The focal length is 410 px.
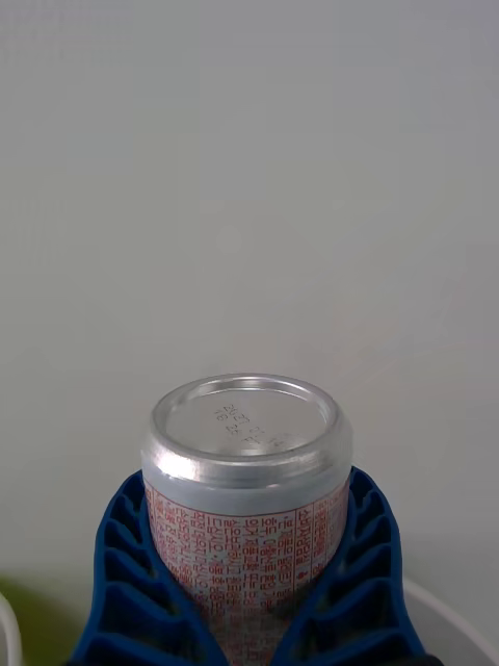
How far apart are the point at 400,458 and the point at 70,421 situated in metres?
0.168

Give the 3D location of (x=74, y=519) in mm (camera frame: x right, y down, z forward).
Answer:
(-98, 105, 228)

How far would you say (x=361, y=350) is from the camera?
18.8 centimetres

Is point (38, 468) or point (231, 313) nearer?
point (231, 313)

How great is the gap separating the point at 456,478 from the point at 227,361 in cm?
13.9

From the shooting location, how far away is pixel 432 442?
20.6 cm

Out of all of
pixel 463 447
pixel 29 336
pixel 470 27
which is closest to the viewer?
pixel 470 27

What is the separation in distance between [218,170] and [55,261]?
80 millimetres

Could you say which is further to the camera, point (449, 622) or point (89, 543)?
point (89, 543)

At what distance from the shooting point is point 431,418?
201 millimetres

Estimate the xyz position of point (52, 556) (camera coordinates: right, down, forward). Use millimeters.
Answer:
(-117, 133, 242)

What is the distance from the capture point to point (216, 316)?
18.2 centimetres

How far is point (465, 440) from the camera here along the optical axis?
0.206 meters

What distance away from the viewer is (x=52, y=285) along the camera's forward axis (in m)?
0.178

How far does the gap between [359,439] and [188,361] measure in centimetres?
9.4

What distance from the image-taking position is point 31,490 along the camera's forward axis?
218 millimetres

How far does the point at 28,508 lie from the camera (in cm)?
22.4
